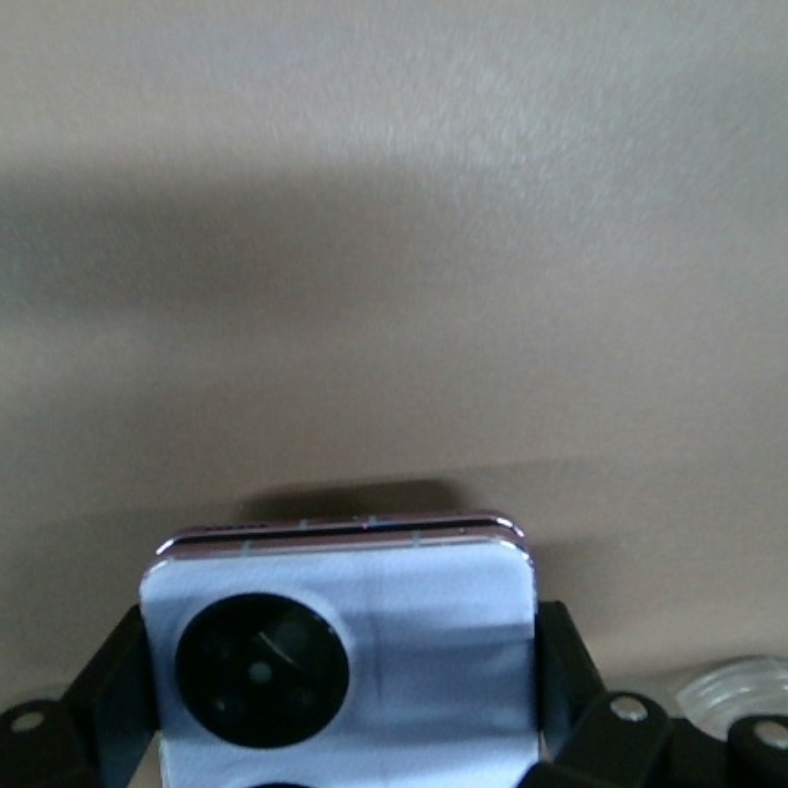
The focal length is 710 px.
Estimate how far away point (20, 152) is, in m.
0.139
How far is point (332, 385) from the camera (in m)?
0.155
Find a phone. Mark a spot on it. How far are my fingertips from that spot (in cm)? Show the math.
Where the fingertips would meet: pixel (350, 622), depth ≈ 16.4 cm
Phone: pixel (345, 659), depth ≈ 13.3 cm
Ahead = object depth - fingertip depth = 13.3 - 16.4 = -3.1 cm
Right of the fingertips ≈ 0.1 cm
Down from the fingertips ≈ -0.4 cm
Total distance = √(ahead² + right² + down²) = √((-3.1)² + 0.1² + (-0.4)²) = 3.1 cm
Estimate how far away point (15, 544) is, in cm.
15.6
